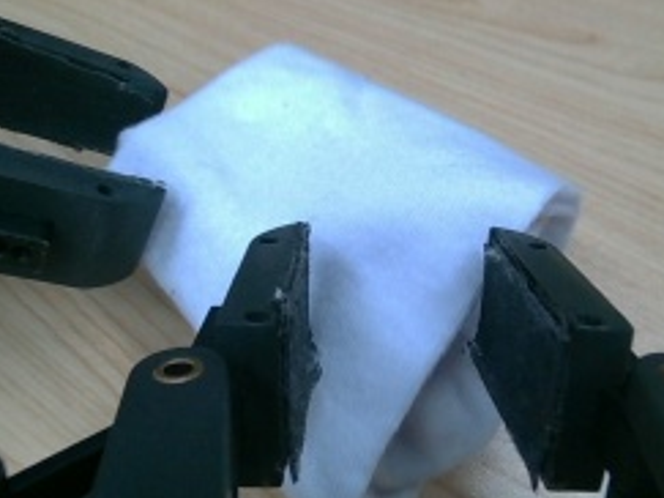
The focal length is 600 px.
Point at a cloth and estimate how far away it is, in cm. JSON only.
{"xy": [291, 143], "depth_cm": 10.9}
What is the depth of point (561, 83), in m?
0.188
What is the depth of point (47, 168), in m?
0.105
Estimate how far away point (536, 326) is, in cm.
7.4
